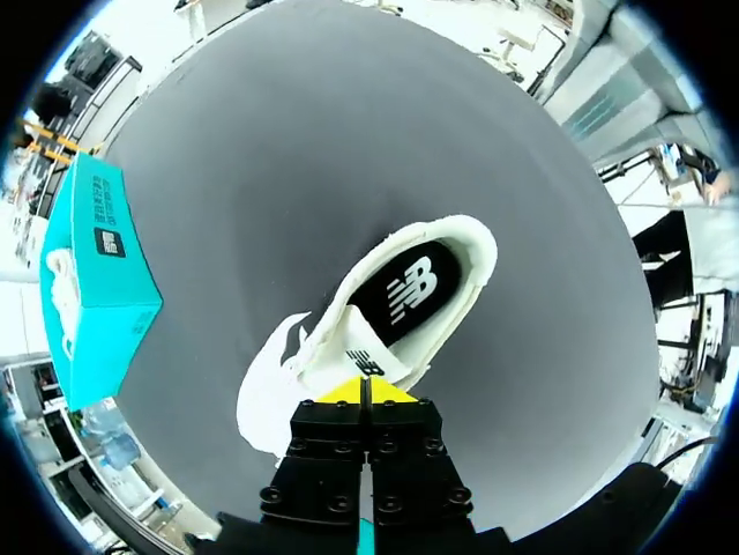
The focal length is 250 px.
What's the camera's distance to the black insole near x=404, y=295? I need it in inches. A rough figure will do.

~8 in.

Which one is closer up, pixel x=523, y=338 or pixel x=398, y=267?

Pixel x=398, y=267.

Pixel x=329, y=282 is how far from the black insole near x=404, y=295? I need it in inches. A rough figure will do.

~3 in.

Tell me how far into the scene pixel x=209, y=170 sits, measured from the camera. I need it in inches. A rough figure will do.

~10 in.

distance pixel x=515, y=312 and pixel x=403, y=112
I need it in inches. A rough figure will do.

~11 in.

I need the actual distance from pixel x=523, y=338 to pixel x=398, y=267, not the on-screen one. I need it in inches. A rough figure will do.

~7 in.

